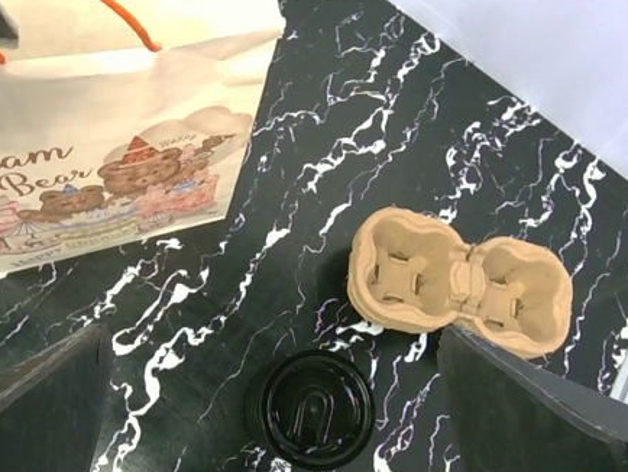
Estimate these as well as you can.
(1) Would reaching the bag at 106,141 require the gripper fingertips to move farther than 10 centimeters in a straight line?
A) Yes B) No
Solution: A) Yes
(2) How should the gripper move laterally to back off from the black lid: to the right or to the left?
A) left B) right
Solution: A) left
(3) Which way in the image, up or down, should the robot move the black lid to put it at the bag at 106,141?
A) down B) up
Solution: B) up
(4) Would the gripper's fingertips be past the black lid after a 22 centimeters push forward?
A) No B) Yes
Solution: B) Yes
